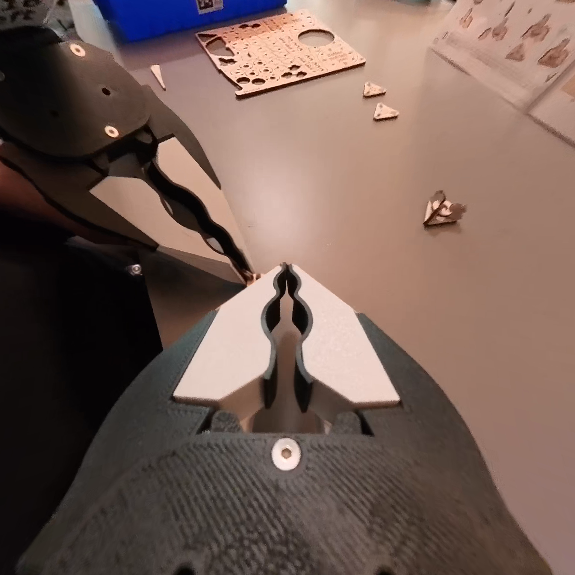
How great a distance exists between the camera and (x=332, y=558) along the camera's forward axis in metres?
0.038

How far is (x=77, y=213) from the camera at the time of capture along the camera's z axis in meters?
0.119

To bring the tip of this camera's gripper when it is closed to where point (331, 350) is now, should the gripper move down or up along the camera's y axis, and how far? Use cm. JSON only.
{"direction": "down", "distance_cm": 3.5}

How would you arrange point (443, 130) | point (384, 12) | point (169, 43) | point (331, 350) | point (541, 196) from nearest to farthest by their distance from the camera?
point (331, 350)
point (541, 196)
point (443, 130)
point (169, 43)
point (384, 12)

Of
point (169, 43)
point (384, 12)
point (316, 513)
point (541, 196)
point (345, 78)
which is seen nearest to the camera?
point (316, 513)

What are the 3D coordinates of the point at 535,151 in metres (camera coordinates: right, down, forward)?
(0.256, -0.140, 0.249)

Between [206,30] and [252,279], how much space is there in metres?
0.444

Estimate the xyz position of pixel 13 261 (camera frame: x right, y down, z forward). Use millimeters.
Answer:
(-187, -18, 165)

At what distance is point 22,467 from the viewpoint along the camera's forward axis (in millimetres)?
121

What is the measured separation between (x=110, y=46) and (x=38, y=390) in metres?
0.478

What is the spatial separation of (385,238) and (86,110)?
209 millimetres

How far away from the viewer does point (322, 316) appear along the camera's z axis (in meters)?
0.093

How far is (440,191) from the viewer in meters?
0.207

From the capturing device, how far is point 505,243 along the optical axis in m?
0.202

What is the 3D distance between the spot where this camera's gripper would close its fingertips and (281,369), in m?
0.070

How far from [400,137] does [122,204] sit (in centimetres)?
27.5

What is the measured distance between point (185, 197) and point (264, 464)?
0.157 metres

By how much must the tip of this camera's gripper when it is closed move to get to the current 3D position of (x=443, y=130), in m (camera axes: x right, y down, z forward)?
(0.172, -0.159, 0.113)

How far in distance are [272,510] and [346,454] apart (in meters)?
0.017

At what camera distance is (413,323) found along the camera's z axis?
0.175m

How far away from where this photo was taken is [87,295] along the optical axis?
0.588 feet

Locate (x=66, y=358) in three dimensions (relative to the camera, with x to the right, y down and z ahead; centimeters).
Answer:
(-14.0, 4.5, 15.3)

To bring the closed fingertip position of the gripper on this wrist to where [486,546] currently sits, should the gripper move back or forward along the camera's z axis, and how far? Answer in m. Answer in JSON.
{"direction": "back", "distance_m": 0.114}

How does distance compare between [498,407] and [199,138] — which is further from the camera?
[199,138]

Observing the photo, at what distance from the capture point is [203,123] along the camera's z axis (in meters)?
0.275

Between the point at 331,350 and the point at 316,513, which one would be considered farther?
the point at 331,350
